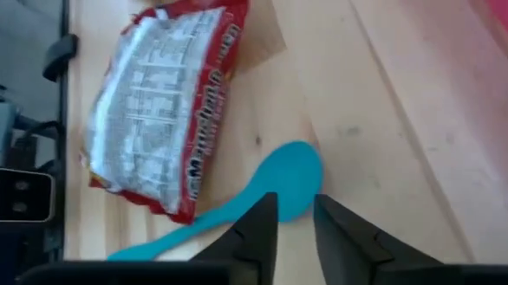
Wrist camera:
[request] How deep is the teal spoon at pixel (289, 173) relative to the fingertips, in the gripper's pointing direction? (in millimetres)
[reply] Something like 38 mm.
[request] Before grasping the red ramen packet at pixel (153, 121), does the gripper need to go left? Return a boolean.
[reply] true
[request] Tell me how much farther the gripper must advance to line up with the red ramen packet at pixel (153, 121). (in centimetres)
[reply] 5.8 cm in the pointing direction.
